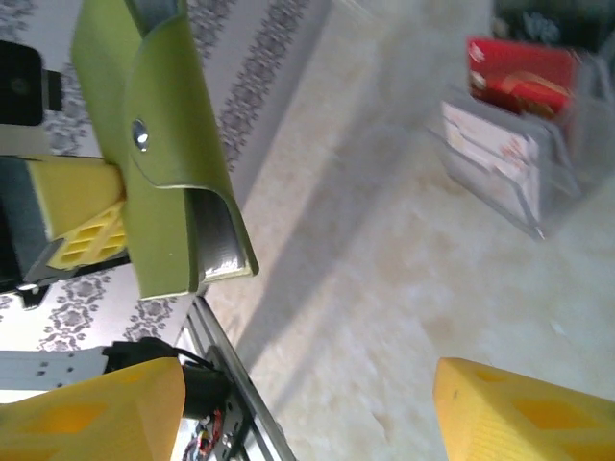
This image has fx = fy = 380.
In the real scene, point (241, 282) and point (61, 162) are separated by 47 centimeters, point to point.
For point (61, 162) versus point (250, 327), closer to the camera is point (61, 162).
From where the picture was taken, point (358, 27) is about 60 centimeters away.
